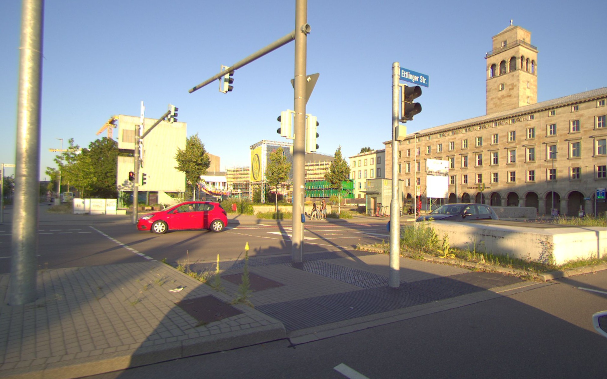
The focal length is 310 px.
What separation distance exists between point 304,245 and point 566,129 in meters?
68.5

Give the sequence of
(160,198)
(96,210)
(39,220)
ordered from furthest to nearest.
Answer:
(160,198) → (96,210) → (39,220)

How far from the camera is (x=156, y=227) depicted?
13.6 metres

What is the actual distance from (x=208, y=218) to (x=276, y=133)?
361 inches

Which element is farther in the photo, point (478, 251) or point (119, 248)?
point (119, 248)

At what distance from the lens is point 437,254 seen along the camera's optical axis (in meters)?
7.29

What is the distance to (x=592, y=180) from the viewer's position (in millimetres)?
53830

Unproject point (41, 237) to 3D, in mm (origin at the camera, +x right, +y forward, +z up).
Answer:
(-10331, 12150, -1706)

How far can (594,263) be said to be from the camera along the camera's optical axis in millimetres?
6956

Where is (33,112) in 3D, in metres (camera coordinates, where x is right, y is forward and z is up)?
(-3.45, 3.93, 0.97)

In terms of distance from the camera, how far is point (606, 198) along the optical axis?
55004 mm

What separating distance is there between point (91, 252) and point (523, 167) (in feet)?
245

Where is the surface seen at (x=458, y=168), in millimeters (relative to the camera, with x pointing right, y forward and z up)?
(37397, 76276, 5598)

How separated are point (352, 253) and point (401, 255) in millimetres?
1300

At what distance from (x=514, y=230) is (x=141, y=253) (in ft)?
31.3

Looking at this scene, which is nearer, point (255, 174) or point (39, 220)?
point (39, 220)

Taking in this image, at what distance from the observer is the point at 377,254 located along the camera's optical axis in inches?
325

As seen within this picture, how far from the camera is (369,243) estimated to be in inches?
410

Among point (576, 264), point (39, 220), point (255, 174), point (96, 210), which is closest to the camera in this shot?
point (576, 264)

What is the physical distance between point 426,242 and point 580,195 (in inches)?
2567

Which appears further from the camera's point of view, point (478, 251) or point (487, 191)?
point (487, 191)

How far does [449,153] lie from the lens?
78528 millimetres

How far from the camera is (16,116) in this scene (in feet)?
12.2
